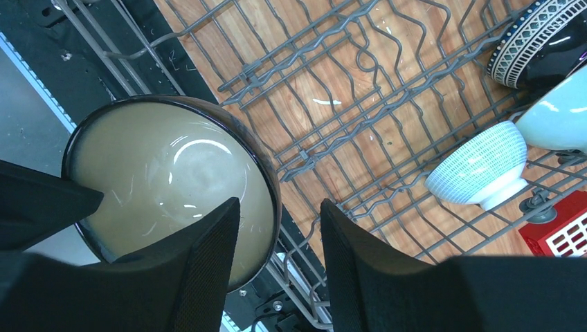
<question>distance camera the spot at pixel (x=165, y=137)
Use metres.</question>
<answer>The camera sees the spot at pixel (x=165, y=137) at a depth of 0.171 metres.</answer>
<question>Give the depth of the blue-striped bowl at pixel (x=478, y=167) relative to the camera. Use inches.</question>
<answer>Seen from the camera, the blue-striped bowl at pixel (x=478, y=167) lies at a depth of 11.3 inches.</answer>
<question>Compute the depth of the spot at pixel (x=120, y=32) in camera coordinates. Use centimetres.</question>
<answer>The spot at pixel (x=120, y=32) is at a depth of 31.7 centimetres.</answer>
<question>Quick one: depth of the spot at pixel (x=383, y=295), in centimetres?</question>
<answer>Along the camera's viewing axis, the spot at pixel (x=383, y=295) is 4.8 centimetres out.</answer>
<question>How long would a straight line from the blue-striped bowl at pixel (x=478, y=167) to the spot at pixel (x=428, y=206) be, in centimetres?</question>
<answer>Straight-line distance, the blue-striped bowl at pixel (x=478, y=167) to the spot at pixel (x=428, y=206): 12.5 centimetres.</answer>
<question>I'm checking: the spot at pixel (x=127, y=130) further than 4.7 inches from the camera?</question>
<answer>Yes</answer>
